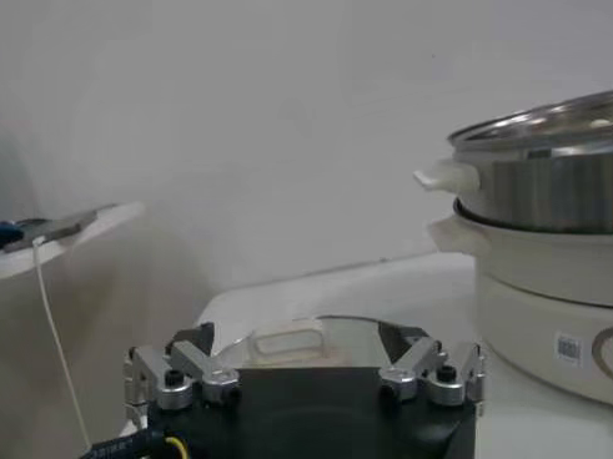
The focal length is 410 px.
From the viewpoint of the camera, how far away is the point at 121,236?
792mm

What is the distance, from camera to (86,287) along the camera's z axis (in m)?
0.825

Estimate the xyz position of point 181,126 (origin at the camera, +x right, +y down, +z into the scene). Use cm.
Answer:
(-22.6, -18.6, 73.0)

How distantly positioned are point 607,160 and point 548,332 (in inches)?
5.54

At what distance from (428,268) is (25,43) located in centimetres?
82.3

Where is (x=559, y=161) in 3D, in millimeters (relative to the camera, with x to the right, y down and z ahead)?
(169, -45, 290)

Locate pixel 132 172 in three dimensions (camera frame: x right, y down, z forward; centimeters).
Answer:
(-33.0, -10.8, 75.8)

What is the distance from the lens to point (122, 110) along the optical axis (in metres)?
0.732

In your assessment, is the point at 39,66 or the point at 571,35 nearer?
the point at 571,35

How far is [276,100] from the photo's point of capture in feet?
2.316

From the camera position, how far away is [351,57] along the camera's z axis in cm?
68.0

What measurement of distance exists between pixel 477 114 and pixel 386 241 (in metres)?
0.253

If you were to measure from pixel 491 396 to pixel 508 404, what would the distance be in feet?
0.056

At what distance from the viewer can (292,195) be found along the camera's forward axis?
2.439 feet

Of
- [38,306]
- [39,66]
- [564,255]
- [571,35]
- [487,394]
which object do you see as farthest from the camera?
[38,306]

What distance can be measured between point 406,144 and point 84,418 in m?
0.919

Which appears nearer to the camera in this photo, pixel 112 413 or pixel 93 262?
pixel 93 262

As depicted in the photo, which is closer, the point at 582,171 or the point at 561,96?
the point at 582,171

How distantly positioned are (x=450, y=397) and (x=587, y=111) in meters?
0.470

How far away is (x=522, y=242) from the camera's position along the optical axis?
0.332 metres

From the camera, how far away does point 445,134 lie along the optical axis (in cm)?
69.8

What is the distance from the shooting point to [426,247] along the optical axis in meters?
0.747

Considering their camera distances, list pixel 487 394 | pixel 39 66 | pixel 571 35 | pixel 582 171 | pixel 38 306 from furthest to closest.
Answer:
pixel 38 306 > pixel 39 66 > pixel 571 35 > pixel 487 394 > pixel 582 171
